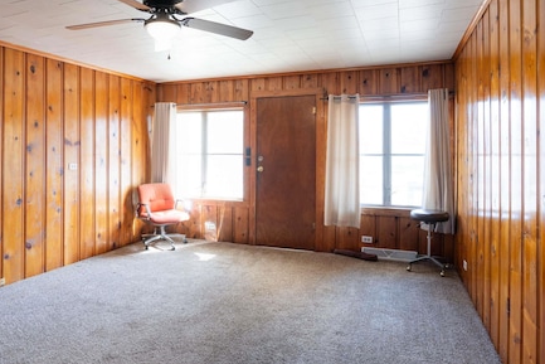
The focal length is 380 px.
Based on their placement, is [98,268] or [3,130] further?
[98,268]

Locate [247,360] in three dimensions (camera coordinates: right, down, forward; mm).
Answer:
(-176, 1131, 2552)

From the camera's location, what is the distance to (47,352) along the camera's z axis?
2.54 meters

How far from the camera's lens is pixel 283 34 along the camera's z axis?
3.52 meters

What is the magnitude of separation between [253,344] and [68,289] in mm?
2086

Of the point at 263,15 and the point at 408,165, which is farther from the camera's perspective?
the point at 408,165

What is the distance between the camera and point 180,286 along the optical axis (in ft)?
12.6

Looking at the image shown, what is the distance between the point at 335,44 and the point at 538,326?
9.53 ft

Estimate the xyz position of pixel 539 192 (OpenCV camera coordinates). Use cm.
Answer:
(123, 4, 193)

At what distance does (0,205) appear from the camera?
364 cm

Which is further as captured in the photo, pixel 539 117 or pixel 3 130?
pixel 3 130

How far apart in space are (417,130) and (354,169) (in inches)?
36.7

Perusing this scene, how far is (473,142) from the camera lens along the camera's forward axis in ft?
11.6

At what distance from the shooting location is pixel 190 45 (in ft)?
12.5

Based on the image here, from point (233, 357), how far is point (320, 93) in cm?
363

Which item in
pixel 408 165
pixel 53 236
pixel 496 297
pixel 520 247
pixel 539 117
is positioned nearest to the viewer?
pixel 539 117

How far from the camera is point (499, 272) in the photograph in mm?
2719

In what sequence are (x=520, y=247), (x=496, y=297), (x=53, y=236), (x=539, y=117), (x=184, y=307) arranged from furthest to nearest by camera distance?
1. (x=53, y=236)
2. (x=184, y=307)
3. (x=496, y=297)
4. (x=520, y=247)
5. (x=539, y=117)

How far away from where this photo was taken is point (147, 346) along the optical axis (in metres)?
2.65

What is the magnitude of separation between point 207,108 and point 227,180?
3.81 feet

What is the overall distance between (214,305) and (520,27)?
294 centimetres

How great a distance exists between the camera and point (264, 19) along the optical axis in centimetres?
307

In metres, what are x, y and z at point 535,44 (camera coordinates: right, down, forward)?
(1.25, -0.67, 1.92)
